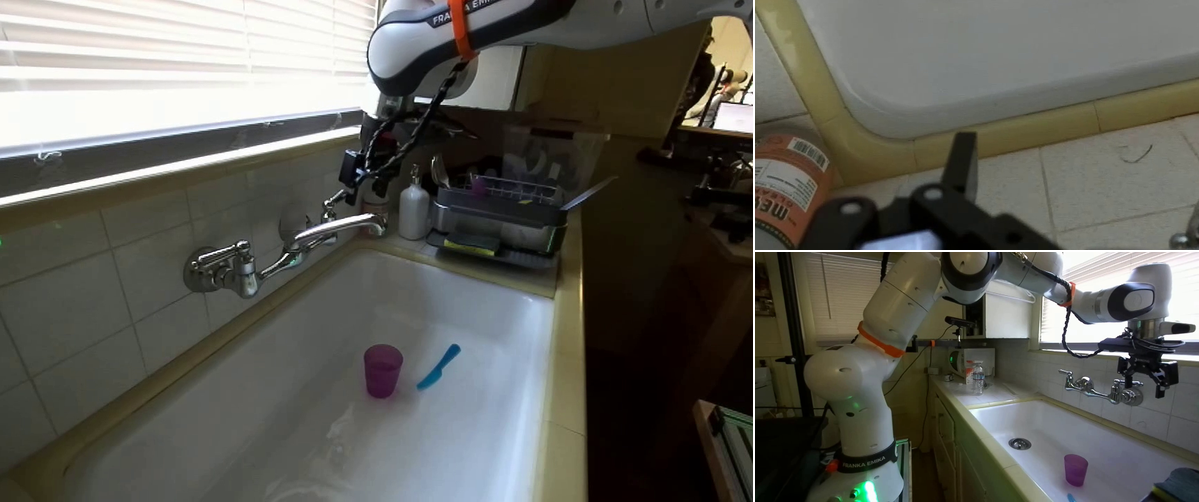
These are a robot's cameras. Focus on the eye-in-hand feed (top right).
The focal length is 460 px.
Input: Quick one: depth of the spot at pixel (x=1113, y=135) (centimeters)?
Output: Estimated at 35.6 cm.
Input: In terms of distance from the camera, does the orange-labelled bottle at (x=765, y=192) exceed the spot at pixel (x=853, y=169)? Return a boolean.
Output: false
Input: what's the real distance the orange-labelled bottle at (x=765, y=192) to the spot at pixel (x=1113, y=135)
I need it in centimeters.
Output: Approximately 24.7 cm.
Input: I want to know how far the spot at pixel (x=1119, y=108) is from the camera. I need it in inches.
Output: It's about 14.2 in away.
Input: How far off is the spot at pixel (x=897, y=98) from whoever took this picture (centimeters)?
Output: Its depth is about 38.5 cm.
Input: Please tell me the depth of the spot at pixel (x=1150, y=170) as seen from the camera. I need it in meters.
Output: Its depth is about 0.315 m.
